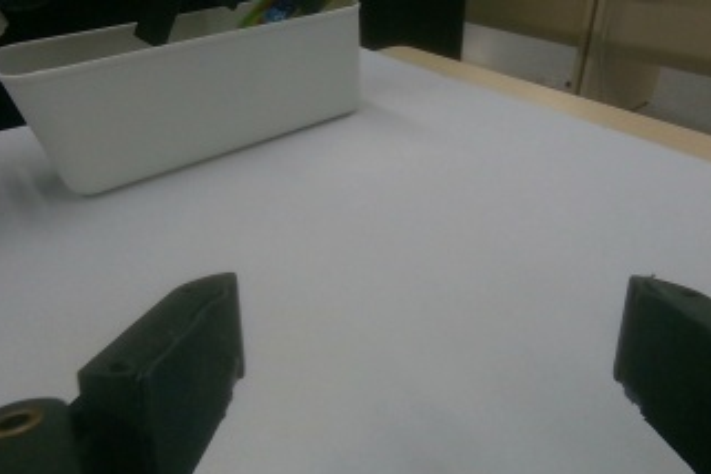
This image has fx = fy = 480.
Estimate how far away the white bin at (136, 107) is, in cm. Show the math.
Physical size: about 26.3 cm
Edge pixels: (27, 123), (358, 64)
Size in the image = sqrt((358 - 27)^2 + (123 - 64)^2) = 336 px
Distance = focal length * physical size / size in the image = 480 * 26.3 / 336 = 37.6 cm
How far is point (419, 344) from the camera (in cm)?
24.4
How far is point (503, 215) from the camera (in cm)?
32.7
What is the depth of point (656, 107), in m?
2.11
